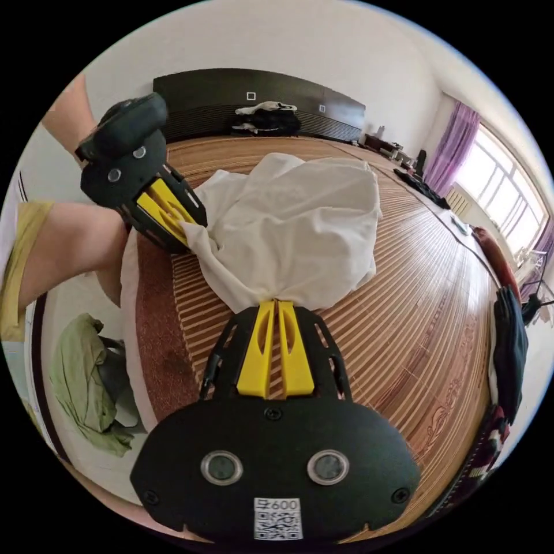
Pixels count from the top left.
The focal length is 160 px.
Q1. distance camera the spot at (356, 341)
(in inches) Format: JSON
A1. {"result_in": 7.5}

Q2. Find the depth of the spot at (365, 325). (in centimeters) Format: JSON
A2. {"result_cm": 20.5}

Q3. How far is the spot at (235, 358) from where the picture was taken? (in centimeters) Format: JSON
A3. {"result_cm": 7.1}

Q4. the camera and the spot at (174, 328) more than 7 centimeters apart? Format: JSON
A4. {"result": true}

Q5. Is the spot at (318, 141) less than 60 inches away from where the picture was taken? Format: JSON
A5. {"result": true}

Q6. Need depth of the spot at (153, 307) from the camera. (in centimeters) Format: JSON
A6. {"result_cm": 18.0}

